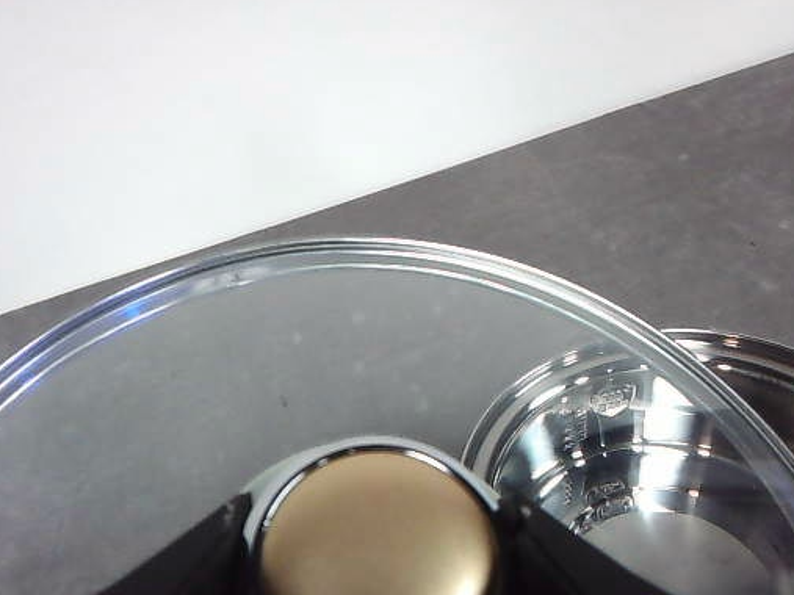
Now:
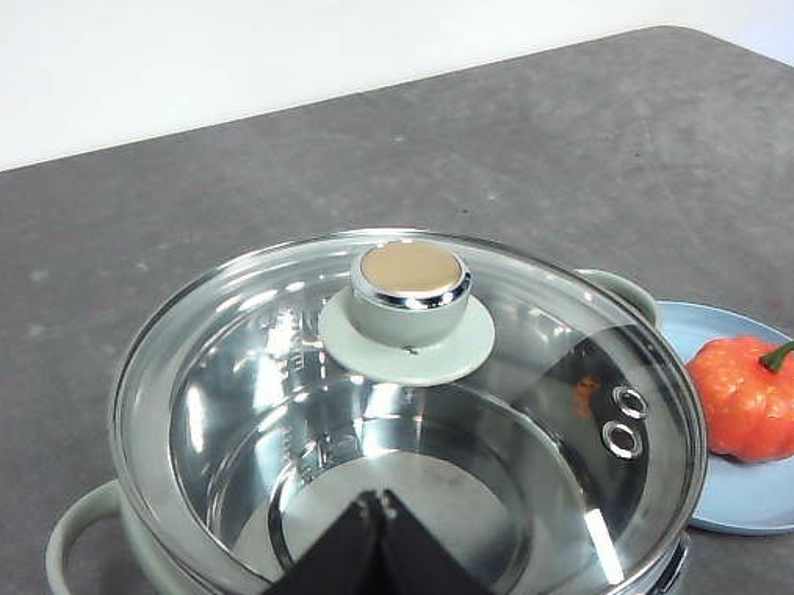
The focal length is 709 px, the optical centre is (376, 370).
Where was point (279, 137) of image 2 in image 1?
[559, 161]
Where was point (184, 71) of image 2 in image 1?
[473, 107]
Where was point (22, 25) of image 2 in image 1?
[344, 91]
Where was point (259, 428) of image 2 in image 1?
[553, 498]
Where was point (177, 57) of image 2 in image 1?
[468, 96]
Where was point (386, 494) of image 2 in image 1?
on the gripper
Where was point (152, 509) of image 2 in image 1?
hidden
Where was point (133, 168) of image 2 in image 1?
[428, 203]
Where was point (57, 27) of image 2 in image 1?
[370, 88]
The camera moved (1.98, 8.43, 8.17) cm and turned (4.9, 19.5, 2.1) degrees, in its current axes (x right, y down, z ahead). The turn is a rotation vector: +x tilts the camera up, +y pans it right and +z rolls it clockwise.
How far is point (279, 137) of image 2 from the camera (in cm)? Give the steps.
In image 1: (559, 161)
Lens distortion: small
Corrected for the turn = (559, 161) rotated by (-4.9, -19.5, -2.1) degrees = (306, 229)
Parallax in y = 229 − 137 = 92 px
Pixels from centre = 229 − 370 = -141 px
Depth = (focal length × move down − pixels from centre × move ahead) ÷ parallax = (709 × 8.43 − (-141) × 8.17) ÷ 92 = (5976.87 − (-1151.97)) ÷ 92 = 7128.84 ÷ 92 = 77.5 cm
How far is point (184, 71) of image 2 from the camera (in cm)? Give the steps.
In image 1: (473, 107)
Lens distortion: small
Corrected for the turn = (473, 107) rotated by (-4.9, -19.5, -2.1) degrees = (221, 172)
Parallax in y = 172 − 71 = 101 px
Pixels from centre = 172 − 370 = -198 px
Depth = (focal length × move down − pixels from centre × move ahead) ÷ parallax = (709 × 8.43 − (-198) × 8.17) ÷ 101 = (5976.87 − (-1617.66)) ÷ 101 = 7594.53 ÷ 101 = 75.2 cm
